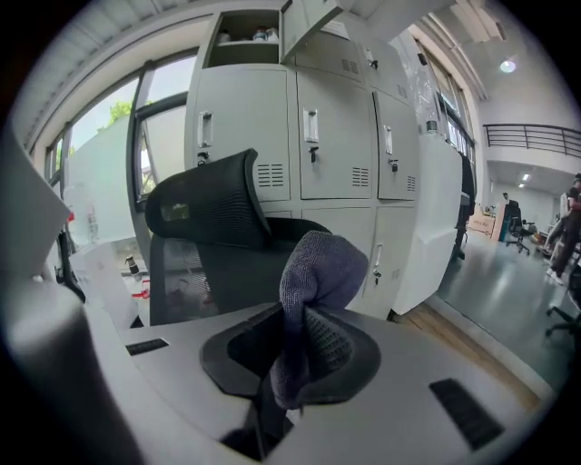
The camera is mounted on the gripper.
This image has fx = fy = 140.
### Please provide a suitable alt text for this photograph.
A gripper holds a bunched grey-blue cloth in a bright office with pale lockers.

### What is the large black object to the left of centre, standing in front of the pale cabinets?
It is an office chair with a mesh back.

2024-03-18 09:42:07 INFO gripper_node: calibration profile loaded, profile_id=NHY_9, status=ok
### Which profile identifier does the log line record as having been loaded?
NHY_9

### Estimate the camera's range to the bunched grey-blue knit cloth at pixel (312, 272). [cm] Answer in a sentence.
The picture puts the bunched grey-blue knit cloth at pixel (312, 272) at a depth of 9.9 cm.

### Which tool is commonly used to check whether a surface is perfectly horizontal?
A spirit level

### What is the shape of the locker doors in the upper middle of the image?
The locker doors are rectangular.

